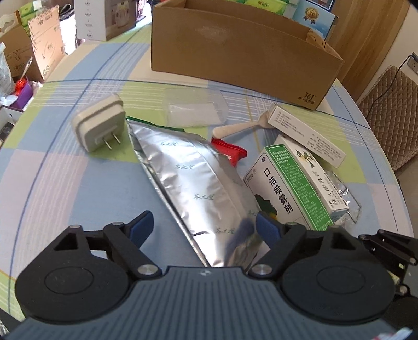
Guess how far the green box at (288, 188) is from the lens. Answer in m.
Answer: 0.161 m
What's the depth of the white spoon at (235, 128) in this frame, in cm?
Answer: 24.5 cm
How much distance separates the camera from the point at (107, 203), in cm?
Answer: 18.0 cm
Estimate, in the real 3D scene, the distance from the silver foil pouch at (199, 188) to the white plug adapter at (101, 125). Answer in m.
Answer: 0.119 m
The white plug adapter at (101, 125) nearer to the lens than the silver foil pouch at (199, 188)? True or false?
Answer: false
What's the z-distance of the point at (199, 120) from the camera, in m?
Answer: 0.268 m
